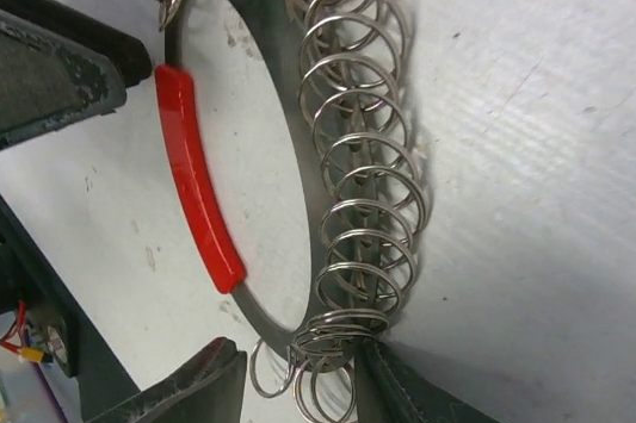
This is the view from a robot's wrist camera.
| the coil located at [352, 55] lateral side | right |
